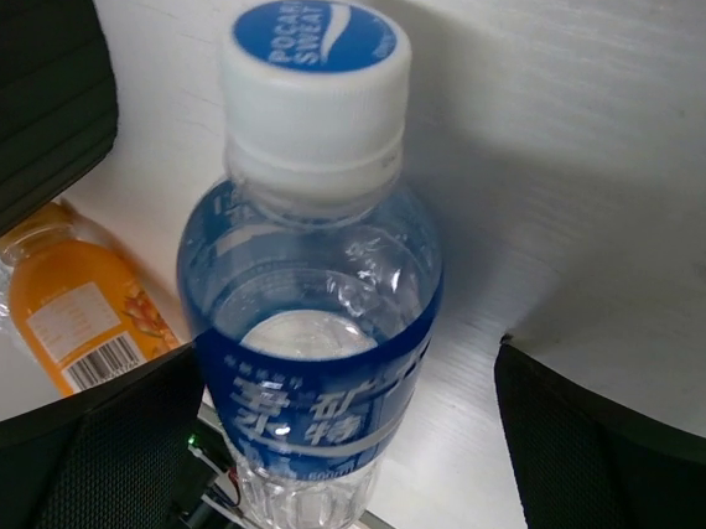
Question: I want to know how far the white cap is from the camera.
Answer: I'd estimate 7 cm.

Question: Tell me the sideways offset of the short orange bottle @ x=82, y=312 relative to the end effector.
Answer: Close to 14 cm to the left.

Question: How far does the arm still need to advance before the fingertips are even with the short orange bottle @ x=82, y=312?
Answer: 6 cm along the approach axis.

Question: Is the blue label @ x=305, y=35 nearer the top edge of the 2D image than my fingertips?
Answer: Yes.

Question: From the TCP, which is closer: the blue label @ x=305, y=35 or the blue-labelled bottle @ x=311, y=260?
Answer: The blue-labelled bottle — that one's closer.

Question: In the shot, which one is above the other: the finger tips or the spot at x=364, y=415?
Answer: The finger tips appear above the spot at x=364, y=415 in the shot.

